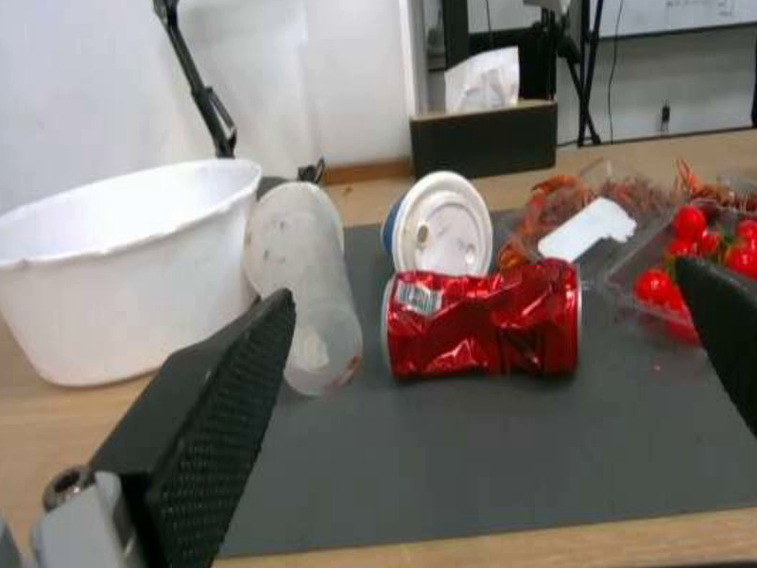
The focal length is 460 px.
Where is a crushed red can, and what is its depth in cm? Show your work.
Position in the image: (506, 321)
Endpoints: (381, 321), (580, 317)
Apparent size = √((580 - 381)² + (321 - 317)²) = 199 px
Real size ≈ 13.0 cm
Distance from the camera = focal length · real size / apparent size = 460 · 13.0 / 199 = 30.1 cm
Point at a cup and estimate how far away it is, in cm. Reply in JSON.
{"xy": [294, 234], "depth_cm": 36.6}
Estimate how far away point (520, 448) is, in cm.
27.3
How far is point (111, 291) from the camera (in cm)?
33.7
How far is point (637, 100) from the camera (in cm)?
281.5
